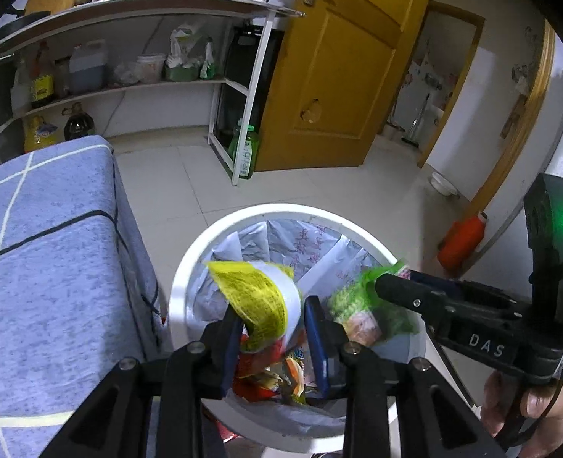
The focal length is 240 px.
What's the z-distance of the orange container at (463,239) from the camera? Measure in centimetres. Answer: Roughly 81.6 cm
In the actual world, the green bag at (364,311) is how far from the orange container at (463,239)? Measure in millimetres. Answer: Roughly 1010 mm
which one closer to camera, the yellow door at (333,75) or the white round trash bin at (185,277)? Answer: The white round trash bin
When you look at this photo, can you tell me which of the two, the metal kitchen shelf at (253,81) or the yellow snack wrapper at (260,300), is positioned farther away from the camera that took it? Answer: The metal kitchen shelf
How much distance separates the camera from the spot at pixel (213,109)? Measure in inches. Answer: Roughly 41.5 in
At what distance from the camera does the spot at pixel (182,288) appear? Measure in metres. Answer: Roughly 0.160 m
